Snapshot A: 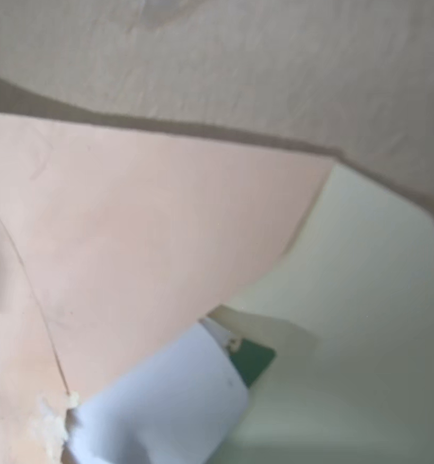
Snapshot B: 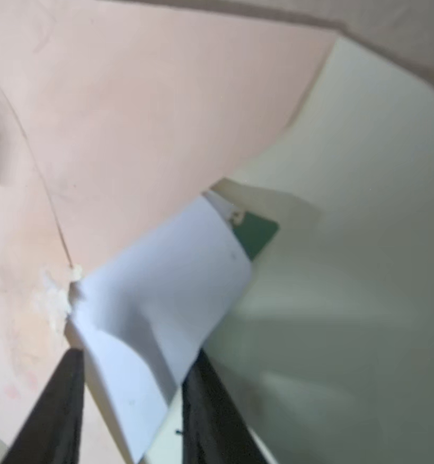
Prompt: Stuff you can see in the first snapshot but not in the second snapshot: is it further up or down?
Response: up

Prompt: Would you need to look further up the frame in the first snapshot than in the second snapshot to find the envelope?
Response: no

